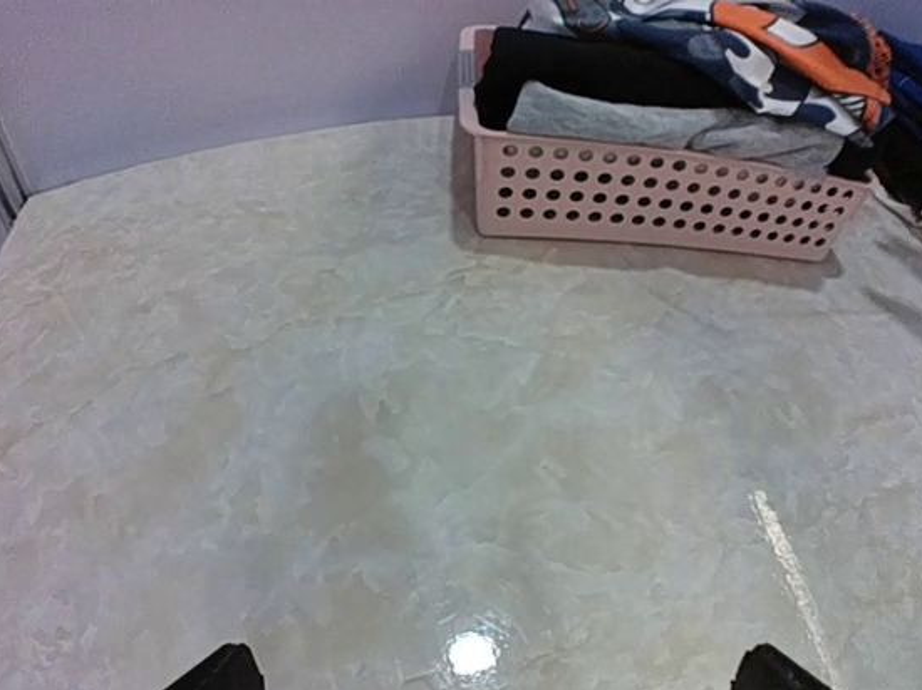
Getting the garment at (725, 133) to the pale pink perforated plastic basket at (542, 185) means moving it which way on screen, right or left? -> Left.
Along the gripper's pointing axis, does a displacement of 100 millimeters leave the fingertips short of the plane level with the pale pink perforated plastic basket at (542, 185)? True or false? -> True.
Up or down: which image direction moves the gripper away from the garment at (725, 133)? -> Down.
